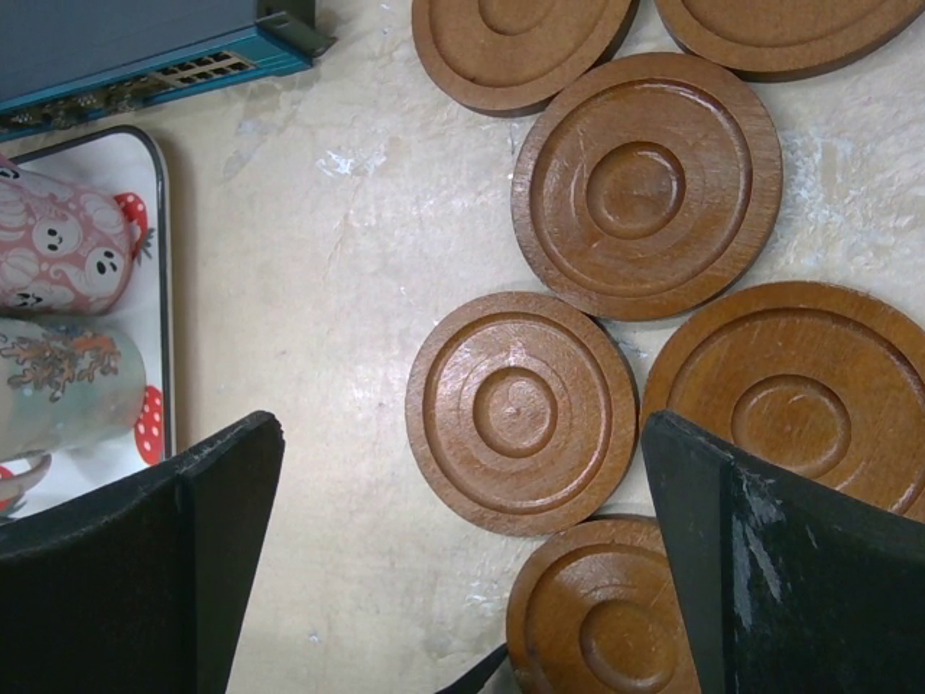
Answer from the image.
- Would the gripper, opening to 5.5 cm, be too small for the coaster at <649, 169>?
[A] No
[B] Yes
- B
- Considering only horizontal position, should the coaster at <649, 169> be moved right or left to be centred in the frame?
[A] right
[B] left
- B
